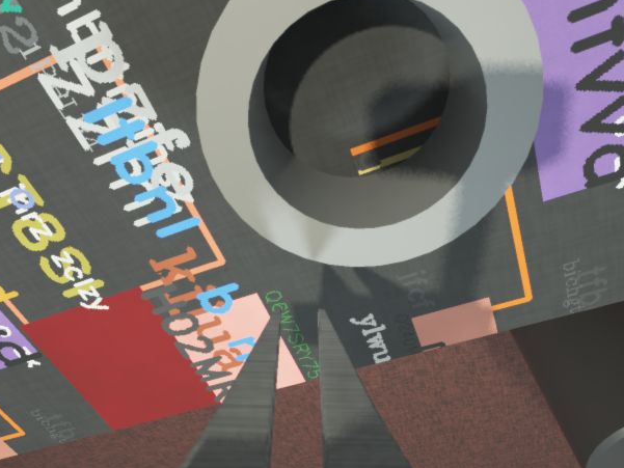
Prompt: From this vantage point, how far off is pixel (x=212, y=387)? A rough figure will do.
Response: 28 centimeters

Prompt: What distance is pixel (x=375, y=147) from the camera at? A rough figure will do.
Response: 20 centimeters

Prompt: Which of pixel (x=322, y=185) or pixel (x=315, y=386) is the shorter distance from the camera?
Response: pixel (x=322, y=185)

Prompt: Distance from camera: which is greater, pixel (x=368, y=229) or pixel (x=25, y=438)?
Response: pixel (x=25, y=438)

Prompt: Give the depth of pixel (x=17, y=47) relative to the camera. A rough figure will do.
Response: 18 centimeters

